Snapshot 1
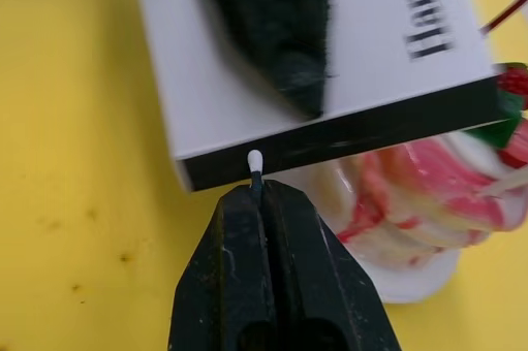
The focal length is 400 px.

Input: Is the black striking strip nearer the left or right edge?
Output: right
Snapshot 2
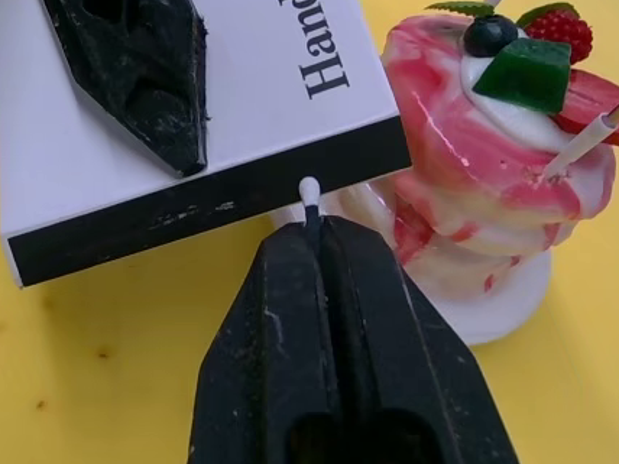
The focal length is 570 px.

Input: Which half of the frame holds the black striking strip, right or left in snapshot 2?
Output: left
